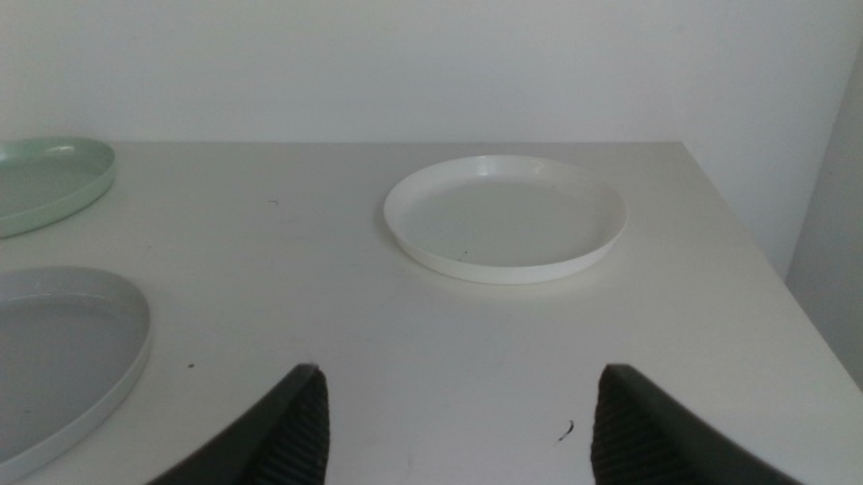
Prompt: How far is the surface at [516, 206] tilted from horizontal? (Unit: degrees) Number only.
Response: 0

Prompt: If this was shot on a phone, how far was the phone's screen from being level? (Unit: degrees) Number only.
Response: 59

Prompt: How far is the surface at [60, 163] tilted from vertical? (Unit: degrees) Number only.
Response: 85

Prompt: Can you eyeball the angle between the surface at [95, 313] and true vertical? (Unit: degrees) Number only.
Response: 90

